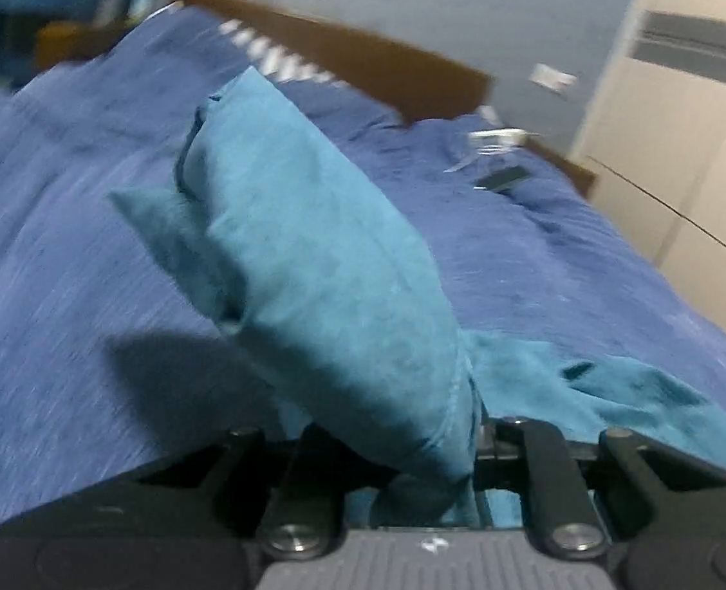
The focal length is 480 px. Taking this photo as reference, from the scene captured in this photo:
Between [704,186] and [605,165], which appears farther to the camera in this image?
[605,165]

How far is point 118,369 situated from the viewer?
1.258ft

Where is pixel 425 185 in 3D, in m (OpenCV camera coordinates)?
(0.151, -0.272, 1.157)

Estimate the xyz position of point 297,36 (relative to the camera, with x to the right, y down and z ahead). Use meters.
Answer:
(-0.299, -1.040, 1.732)

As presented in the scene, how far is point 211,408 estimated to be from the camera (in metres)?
0.393

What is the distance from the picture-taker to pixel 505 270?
0.810 meters

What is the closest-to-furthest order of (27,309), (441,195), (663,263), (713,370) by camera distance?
(27,309)
(713,370)
(441,195)
(663,263)

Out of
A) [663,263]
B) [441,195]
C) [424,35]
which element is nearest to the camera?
[441,195]

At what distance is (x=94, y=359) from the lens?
0.378 m

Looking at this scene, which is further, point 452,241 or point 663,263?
point 663,263

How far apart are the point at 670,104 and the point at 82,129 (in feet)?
6.524

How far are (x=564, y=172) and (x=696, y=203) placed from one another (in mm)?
567

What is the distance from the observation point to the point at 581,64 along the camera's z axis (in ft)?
6.189

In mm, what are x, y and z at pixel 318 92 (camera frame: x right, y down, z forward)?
(-177, -722, 1603)

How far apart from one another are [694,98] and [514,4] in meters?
0.884

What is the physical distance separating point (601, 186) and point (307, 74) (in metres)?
1.374

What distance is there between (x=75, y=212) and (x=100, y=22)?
1128 millimetres

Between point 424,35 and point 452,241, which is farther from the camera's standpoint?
point 424,35

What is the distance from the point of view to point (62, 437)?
302 millimetres

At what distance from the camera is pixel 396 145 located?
5.024ft

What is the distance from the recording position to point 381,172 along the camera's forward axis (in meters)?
1.193

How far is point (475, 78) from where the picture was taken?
1880 mm

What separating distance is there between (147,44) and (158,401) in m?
1.365
